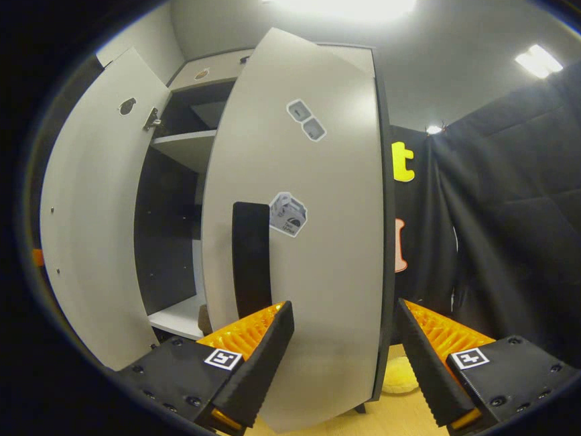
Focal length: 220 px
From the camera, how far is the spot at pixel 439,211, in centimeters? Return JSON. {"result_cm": 97.4}
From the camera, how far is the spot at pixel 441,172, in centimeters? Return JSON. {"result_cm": 99.7}
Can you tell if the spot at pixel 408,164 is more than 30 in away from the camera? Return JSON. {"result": true}
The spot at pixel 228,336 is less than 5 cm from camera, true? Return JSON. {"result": false}
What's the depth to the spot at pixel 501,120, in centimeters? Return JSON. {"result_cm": 50.2}
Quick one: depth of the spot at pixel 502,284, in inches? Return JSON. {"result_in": 20.8}
